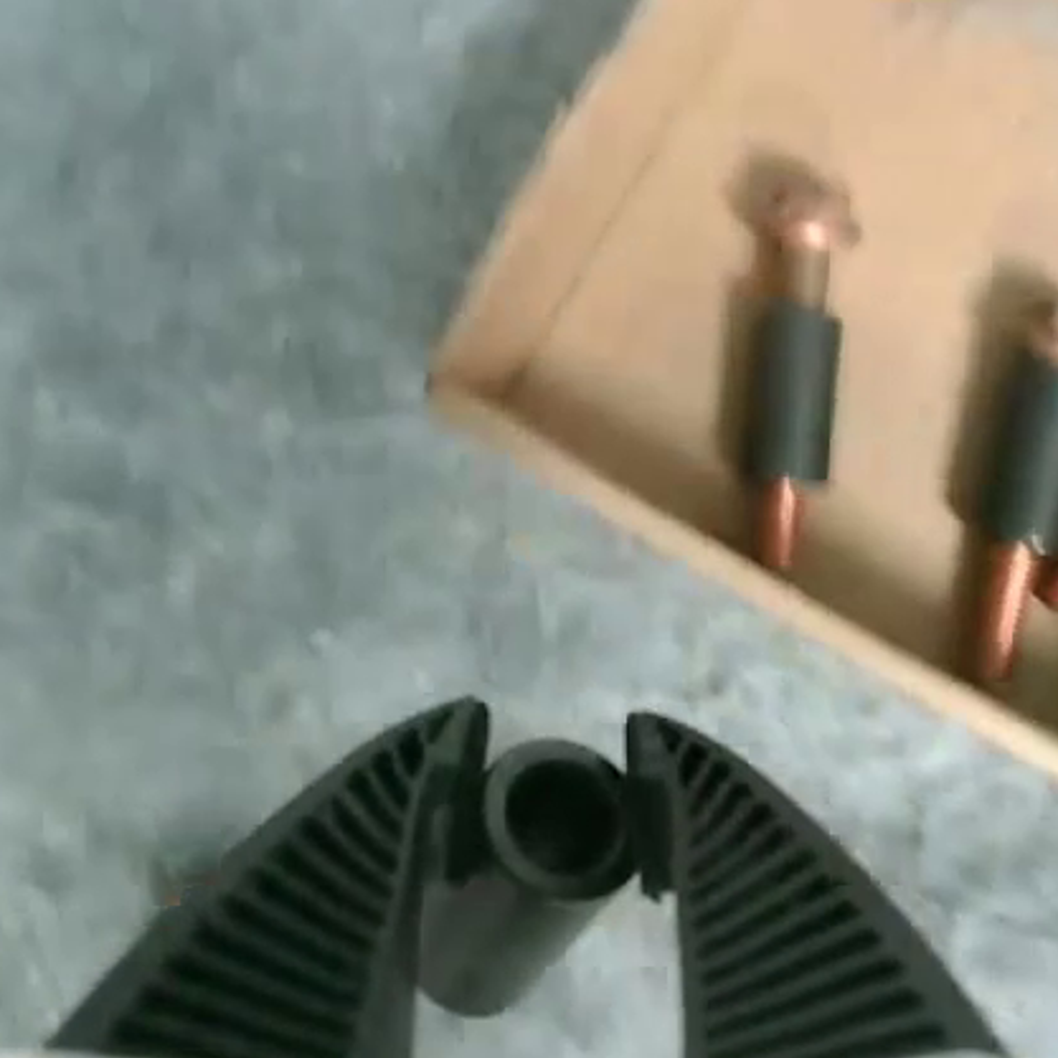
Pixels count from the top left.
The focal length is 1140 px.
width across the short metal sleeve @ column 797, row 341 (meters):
0.017
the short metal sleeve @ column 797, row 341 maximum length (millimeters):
34
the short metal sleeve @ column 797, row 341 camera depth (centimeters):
22.7
